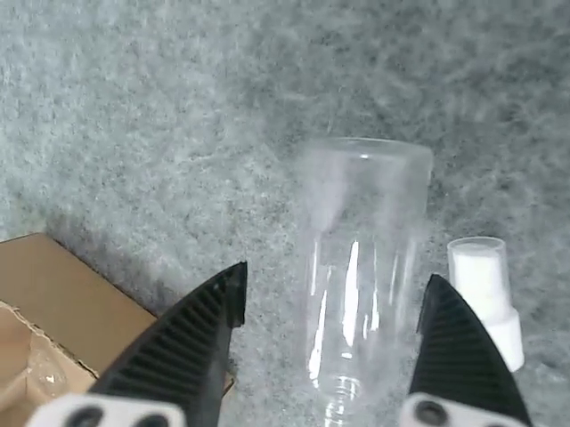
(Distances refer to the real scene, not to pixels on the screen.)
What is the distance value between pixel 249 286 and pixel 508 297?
112 mm

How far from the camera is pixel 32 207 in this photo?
0.852 feet

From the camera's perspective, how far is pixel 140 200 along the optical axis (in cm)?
21.5

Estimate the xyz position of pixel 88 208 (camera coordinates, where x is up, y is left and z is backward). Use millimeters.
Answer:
(3, 119, -235)

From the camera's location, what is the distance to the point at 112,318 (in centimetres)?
21.0

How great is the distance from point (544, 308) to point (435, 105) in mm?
81

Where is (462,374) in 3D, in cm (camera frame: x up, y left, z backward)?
(-3.4, -3.6, -8.6)

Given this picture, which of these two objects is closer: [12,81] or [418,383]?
[418,383]

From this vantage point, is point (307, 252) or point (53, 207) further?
point (53, 207)

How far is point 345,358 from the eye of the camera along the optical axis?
18.2 centimetres

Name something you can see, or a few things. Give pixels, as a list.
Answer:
- clear bottle (362,258)

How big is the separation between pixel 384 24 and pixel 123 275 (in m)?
0.191

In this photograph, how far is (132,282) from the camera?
0.234 m

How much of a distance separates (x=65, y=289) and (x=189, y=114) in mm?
117

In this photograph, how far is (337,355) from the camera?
0.601ft

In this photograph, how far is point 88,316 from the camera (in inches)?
8.06

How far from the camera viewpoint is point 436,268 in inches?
6.06

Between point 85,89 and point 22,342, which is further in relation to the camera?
point 22,342
